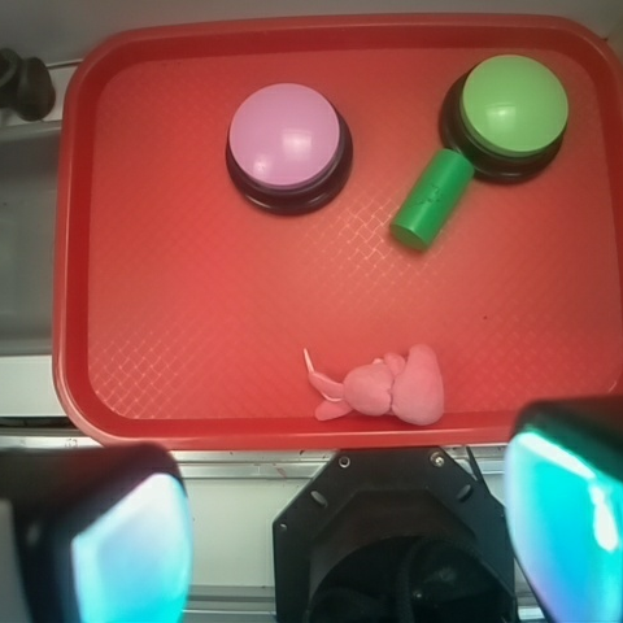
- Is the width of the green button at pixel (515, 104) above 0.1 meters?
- no
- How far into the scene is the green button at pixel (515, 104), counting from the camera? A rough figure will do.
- 0.27 meters
